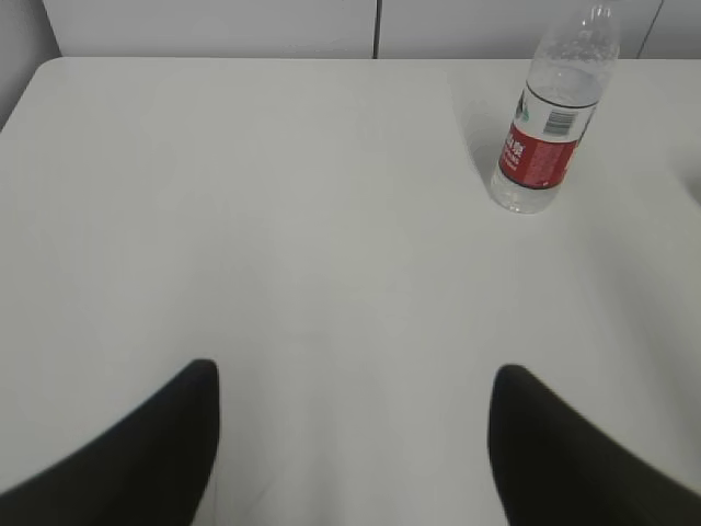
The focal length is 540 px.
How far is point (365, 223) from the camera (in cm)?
49.4
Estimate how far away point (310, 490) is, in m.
0.331
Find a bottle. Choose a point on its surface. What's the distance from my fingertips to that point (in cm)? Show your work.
Where the fingertips would meet: pixel (362, 403), depth ≈ 12.0 cm
Bottle: pixel (575, 57), depth ≈ 41.2 cm
Forward = object depth − fingertip depth = 41.2 − 12.0 = 29.2 cm
Right of the fingertips ≈ 16.8 cm
Down from the fingertips ≈ -17.7 cm
Total distance = √(forward² + right² + down²) = √(29.2² + 16.8² + (-17.7)²) = 38.1 cm
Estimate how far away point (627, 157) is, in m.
0.579
